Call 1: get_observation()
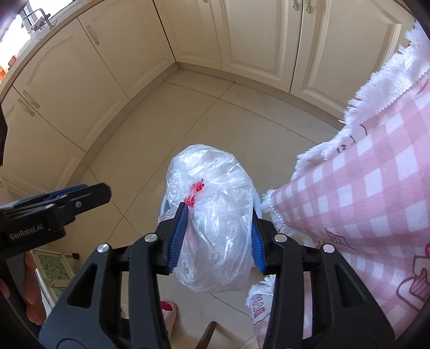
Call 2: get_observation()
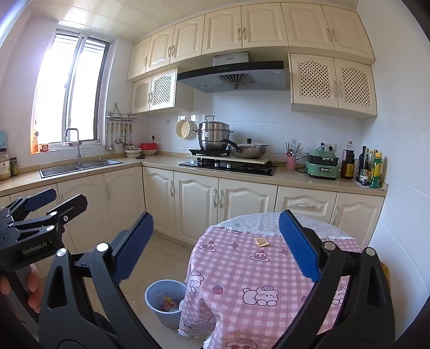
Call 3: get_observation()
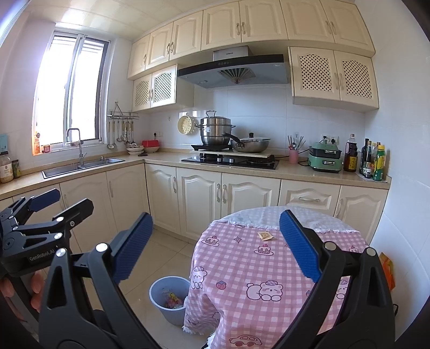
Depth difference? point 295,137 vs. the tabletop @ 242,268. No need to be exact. approx. 1.02 m
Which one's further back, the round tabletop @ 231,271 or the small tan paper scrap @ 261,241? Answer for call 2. the small tan paper scrap
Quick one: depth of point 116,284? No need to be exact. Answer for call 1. approx. 0.05 m
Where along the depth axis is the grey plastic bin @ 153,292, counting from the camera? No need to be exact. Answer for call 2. approx. 0.66 m
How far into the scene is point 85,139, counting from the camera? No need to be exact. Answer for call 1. approx. 0.73 m
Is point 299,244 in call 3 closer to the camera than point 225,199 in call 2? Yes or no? yes
